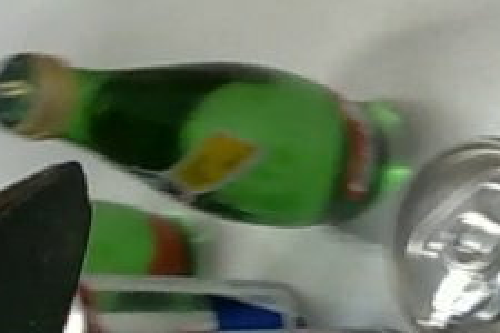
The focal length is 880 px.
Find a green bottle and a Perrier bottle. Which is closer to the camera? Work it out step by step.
Green bottle: pixel (132, 240), depth ≈ 43.7 cm
Perrier bottle: pixel (254, 145), depth ≈ 33.7 cm
Depths: 33.7 < 43.7
Closer to the camera: Perrier bottle
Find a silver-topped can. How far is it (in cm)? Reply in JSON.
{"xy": [492, 274], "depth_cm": 21.7}
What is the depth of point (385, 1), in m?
0.435
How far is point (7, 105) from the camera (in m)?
0.281
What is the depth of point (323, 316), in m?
0.420
